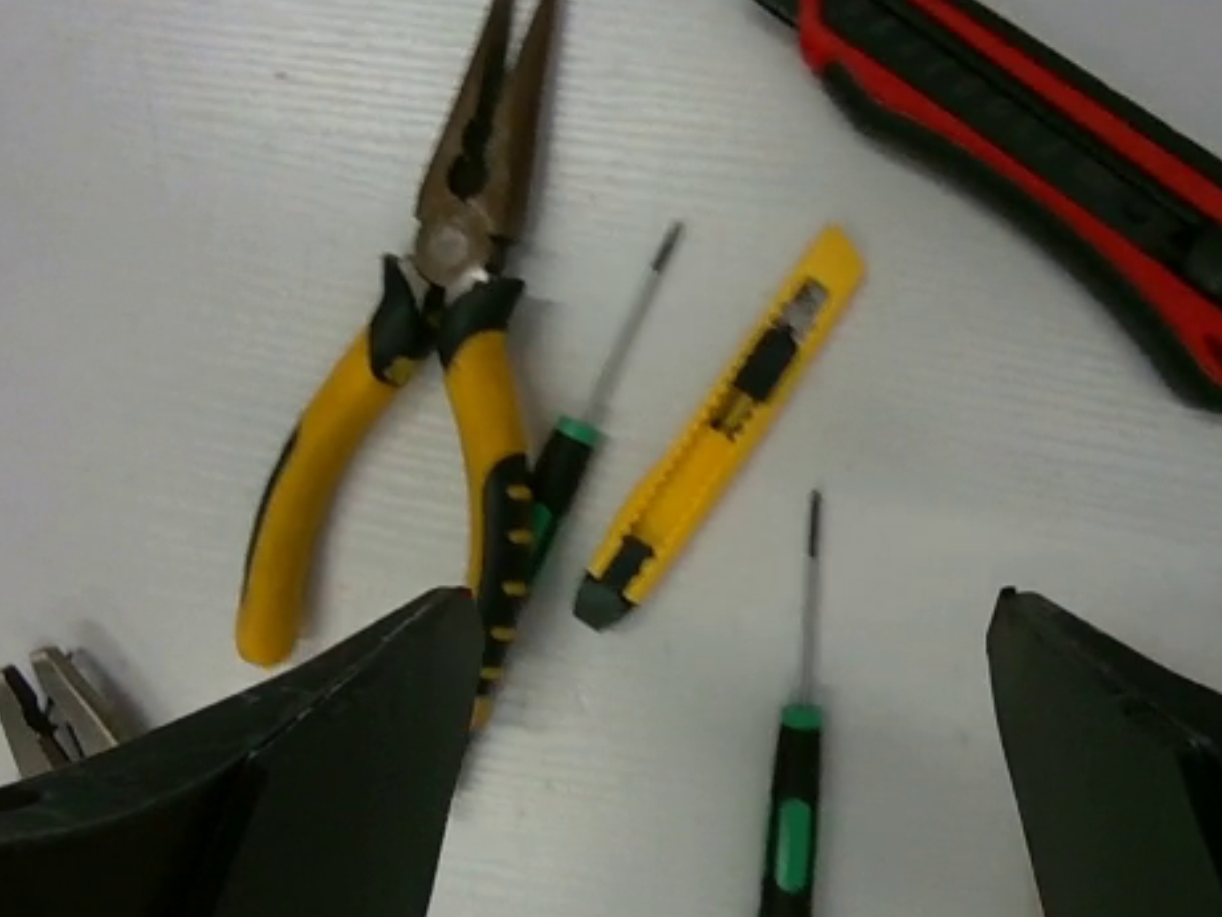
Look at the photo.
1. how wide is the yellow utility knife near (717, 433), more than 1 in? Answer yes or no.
No
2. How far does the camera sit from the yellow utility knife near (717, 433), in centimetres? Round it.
23 cm
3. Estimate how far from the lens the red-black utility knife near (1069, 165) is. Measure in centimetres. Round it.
21 cm
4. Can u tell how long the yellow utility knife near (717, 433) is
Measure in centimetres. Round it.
10 cm
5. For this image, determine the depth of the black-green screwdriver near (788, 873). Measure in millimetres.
229 mm
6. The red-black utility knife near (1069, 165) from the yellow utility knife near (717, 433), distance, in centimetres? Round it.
9 cm
